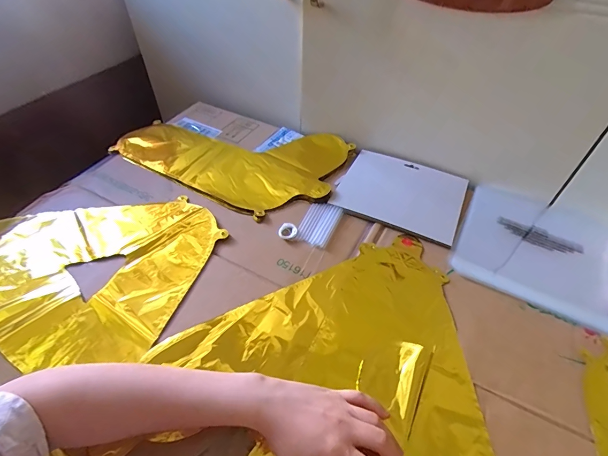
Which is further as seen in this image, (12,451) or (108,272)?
(108,272)

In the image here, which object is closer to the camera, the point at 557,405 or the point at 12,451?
the point at 12,451

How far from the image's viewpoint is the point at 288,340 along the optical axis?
409 mm

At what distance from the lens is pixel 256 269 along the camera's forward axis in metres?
0.478

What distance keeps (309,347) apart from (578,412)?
28.2 cm

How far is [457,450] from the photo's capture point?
1.117ft

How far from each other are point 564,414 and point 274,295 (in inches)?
13.11

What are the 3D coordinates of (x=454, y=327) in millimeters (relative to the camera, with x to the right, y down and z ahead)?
(181, 120, 423)

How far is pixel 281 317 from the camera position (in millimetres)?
426

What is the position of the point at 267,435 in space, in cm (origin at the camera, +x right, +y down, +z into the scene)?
(-3.2, 18.4, 31.2)

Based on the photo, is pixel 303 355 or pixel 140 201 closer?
pixel 303 355

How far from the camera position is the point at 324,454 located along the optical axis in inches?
11.82

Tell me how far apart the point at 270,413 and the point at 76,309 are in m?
0.282

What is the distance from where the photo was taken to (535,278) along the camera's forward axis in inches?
18.96

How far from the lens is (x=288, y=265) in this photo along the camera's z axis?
481 millimetres

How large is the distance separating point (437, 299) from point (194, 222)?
35.3cm

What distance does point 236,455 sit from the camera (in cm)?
33.5

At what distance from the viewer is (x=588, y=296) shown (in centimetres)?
46.0

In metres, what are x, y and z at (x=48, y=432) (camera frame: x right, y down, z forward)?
(-0.218, 0.175, 0.301)

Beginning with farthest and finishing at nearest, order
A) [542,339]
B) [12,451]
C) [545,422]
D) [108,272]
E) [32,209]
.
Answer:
[32,209] → [108,272] → [542,339] → [545,422] → [12,451]

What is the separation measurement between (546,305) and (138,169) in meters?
0.652

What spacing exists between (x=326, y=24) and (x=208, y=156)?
0.293 metres

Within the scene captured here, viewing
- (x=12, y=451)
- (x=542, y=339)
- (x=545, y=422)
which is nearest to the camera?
(x=12, y=451)
